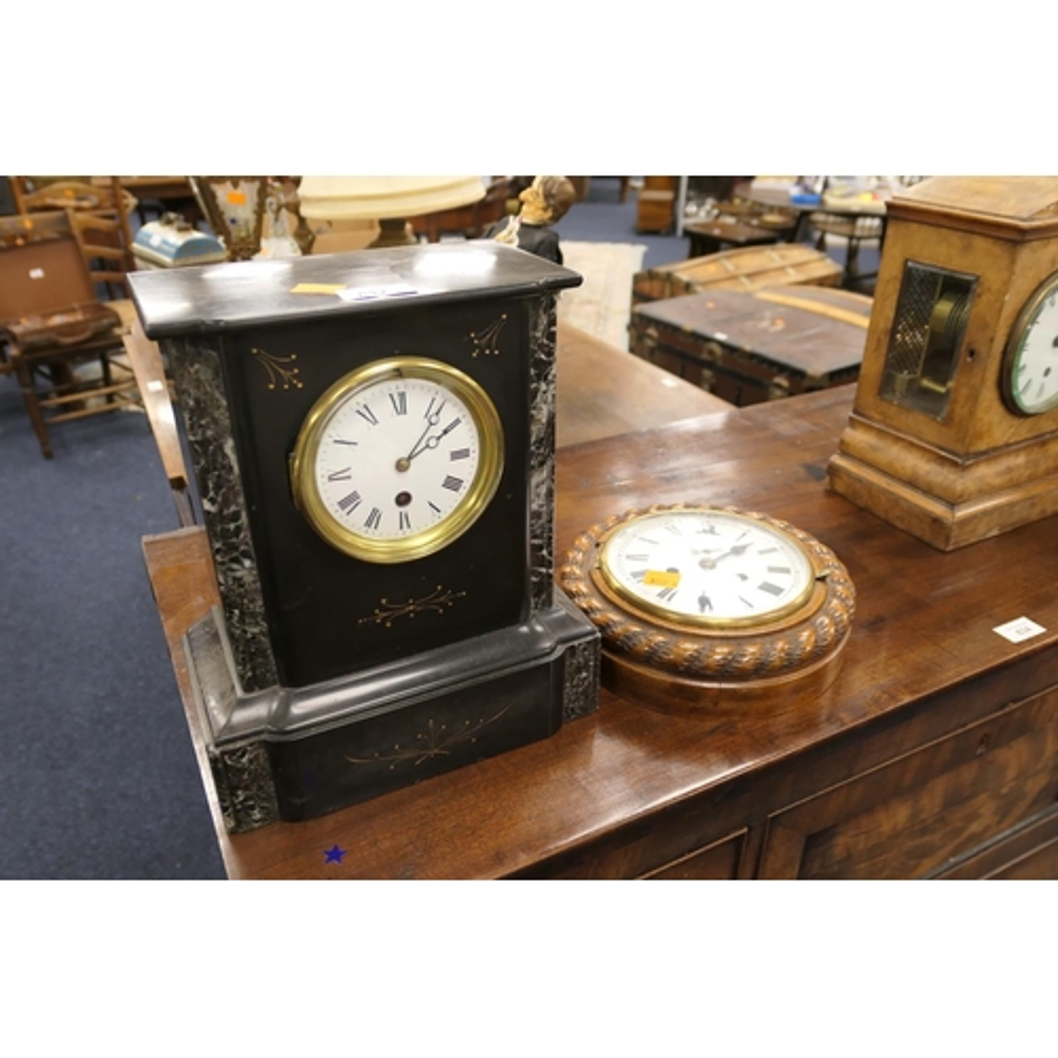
Operator: Say which is nearer to the lens: the clock glass cover @ (398, 460) or the surface at (883, 805).
A. the surface at (883, 805)
B. the clock glass cover @ (398, 460)
Robot: B
Operator: camera to the stepped clock base @ (384, 718) distance pls
A. 92.9 centimetres
B. 62.1 centimetres
C. 41.6 centimetres
Robot: A
Operator: the depth at the surface at (889, 690)?
A. 145.6 centimetres
B. 103.7 centimetres
C. 73.8 centimetres
D. 52.5 centimetres
Robot: B
Operator: I want to know how far the black slate mantel clock @ (373, 517) is from the camera.
A. 565.4 centimetres
B. 305.8 centimetres
C. 89.4 centimetres
D. 165.3 centimetres
Robot: C
Operator: what is distance between the stepped clock base @ (384, 718) and the clock glass cover @ (398, 460)
A. 33.7 centimetres
B. 18.4 centimetres
C. 61.7 centimetres
D. 10.1 centimetres
Robot: B
Operator: distance from camera to the surface at (352, 764)?
A. 42.8 centimetres
B. 93.2 centimetres
Robot: B
